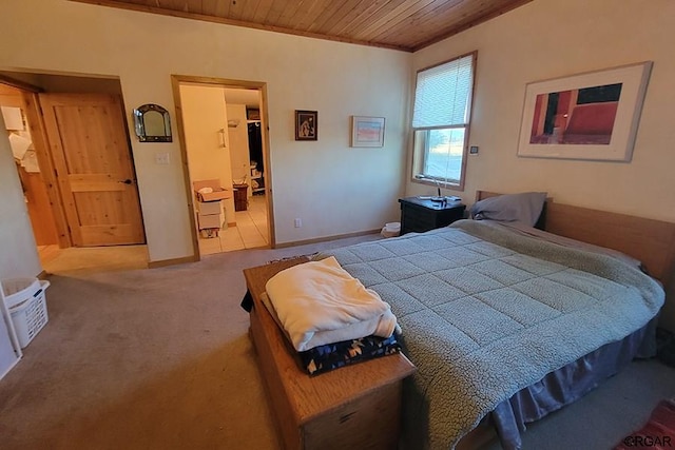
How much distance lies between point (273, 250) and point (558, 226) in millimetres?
3034

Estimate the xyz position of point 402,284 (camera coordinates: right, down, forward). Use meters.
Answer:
(0.36, 0.32, 1.62)

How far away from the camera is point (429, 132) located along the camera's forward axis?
4023mm

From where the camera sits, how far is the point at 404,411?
3.99 ft

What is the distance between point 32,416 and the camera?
5.00 ft

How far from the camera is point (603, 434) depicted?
4.69 feet

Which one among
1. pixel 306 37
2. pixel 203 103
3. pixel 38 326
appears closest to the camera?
pixel 38 326

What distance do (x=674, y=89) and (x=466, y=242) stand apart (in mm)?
1567

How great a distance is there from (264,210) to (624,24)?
5.61 m

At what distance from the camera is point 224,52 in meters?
3.14

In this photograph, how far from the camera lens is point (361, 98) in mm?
3912

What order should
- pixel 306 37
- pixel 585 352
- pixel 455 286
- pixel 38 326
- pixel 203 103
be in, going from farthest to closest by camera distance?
pixel 203 103
pixel 306 37
pixel 38 326
pixel 455 286
pixel 585 352

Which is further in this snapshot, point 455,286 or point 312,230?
point 312,230

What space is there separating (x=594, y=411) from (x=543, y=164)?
1.91 meters

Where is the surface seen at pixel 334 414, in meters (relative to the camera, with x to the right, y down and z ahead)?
(-0.01, 0.65, 1.01)

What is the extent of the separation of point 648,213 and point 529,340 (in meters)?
1.68

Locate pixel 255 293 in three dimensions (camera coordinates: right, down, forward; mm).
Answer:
(-453, 380, 1644)

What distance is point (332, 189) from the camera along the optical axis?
4.05 m

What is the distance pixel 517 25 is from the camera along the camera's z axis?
2.70 m

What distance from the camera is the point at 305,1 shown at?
8.95 feet

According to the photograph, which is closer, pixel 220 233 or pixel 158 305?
pixel 158 305

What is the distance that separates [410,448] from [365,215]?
11.0 ft
